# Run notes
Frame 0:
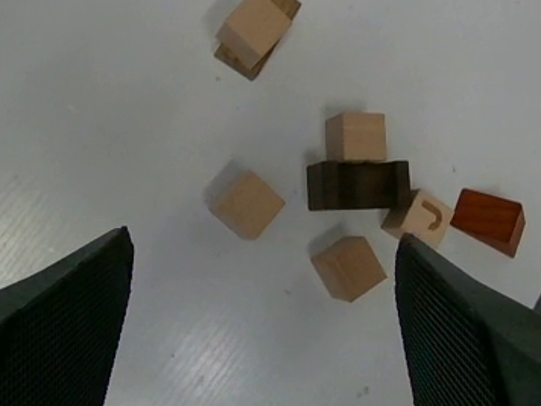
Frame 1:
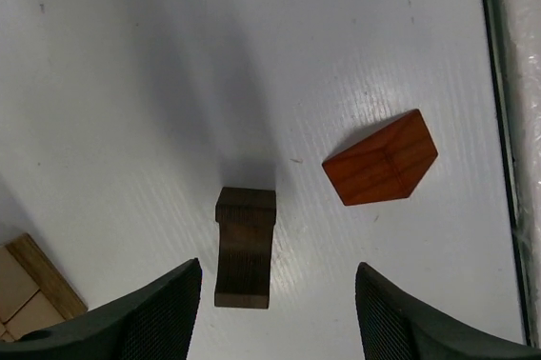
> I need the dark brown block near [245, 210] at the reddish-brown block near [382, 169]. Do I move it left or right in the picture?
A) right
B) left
A
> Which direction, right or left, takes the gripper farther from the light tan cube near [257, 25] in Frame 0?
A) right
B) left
A
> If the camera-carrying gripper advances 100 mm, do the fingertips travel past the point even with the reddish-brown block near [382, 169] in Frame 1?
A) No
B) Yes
B
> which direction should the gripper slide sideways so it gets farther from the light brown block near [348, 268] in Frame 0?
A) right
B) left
B
